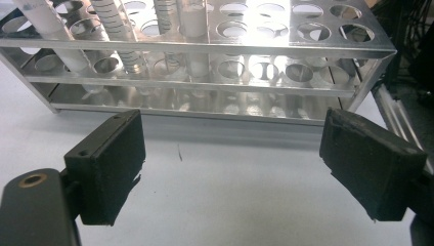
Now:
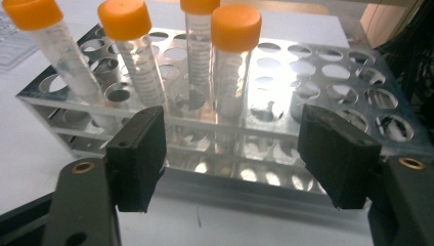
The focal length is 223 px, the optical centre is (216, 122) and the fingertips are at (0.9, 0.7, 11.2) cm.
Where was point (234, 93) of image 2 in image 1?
[196, 6]
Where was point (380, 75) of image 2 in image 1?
out of view
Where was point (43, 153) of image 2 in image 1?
[22, 111]
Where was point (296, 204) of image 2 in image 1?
[277, 133]
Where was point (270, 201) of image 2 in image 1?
[252, 132]
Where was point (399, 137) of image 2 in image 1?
[361, 40]
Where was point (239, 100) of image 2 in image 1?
[203, 15]
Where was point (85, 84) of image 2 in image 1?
[48, 18]
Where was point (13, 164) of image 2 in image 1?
out of view
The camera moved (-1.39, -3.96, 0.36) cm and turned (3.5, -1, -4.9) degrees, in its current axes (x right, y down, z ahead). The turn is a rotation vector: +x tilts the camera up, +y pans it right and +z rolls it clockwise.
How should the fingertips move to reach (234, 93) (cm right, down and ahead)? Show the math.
Same point in image 1: (196, 6)
Lens distortion: small
Without the rotation = (196, 6) rotated by (-3.5, 1, 4.9) degrees = (210, 22)
Shift in y = 22 - 93 = -71 px
Pixels from centre = 22 - 122 = -100 px
Depth = (focal length · move down - pixels from centre · move ahead) / shift = (223 · (-3.96) - (-100) · 0.36) / (-71) = (-883.08 - (-36)) / (-71) = -847.08 / (-71) = 11.9 cm
Right of the camera = (x - centre x) · depth / focal length = (234 - 216) · 11.9 / 223 = 1.0 cm
Down from the camera = (y - centre y) · depth / focal length = (93 - 122) · 11.9 / 223 = -1.5 cm
Offset = (right, down, depth) - fingertips = (1.0, -1.5, 11.9) - (0.9, 0.7, 11.2) = (0.1, -2.2, 0.7) cm
Between the fingers? no
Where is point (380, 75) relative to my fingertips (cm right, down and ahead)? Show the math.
Same point in image 1: out of view, so can't triangulate
Depth by eye ≈ 15.7 cm
Right of the camera = (x - centre x) · depth / focal length = (380 - 216) · 15.7 / 223 = 11.5 cm
Down from the camera = (y - centre y) · depth / focal length = (75 - 122) · 15.7 / 223 = -3.3 cm
Offset = (right, down, depth) - fingertips = (11.5, -3.3, 15.7) - (0.9, 0.7, 11.2) = (10.6, -4.0, 4.5) cm
Between the fingers? no
